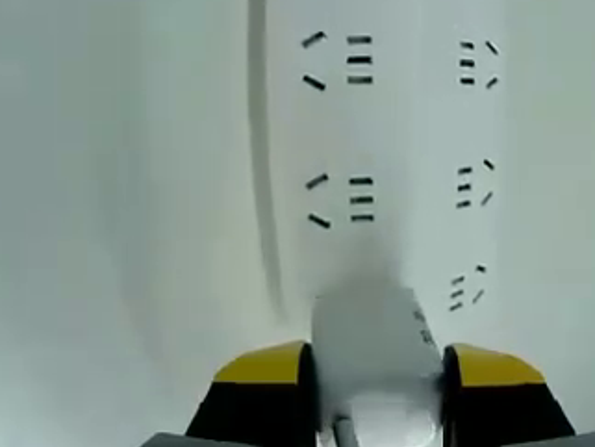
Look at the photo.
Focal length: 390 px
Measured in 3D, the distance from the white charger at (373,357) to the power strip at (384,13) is 98 mm.
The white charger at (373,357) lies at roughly 97 mm from the camera.
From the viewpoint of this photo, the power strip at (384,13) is 103 mm away.
